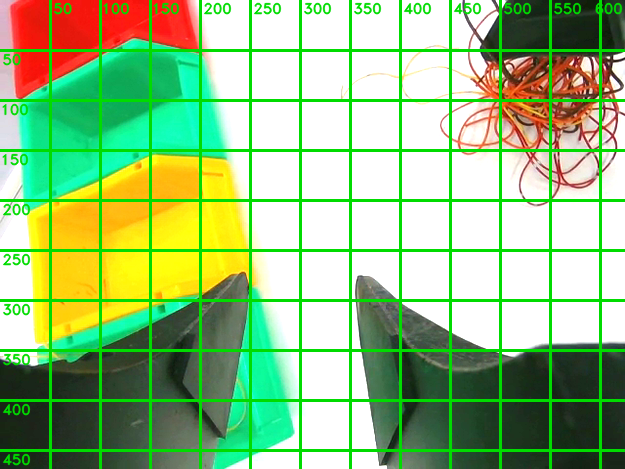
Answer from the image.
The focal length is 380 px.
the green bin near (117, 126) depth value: 42.5 cm.
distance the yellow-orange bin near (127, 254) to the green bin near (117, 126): 14.9 cm.
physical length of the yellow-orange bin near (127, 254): 18.2 cm.
